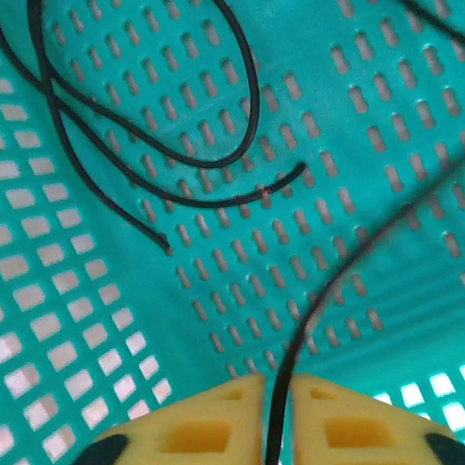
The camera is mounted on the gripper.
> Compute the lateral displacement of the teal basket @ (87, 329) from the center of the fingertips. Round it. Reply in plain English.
Best guess: 0.06 meters left.
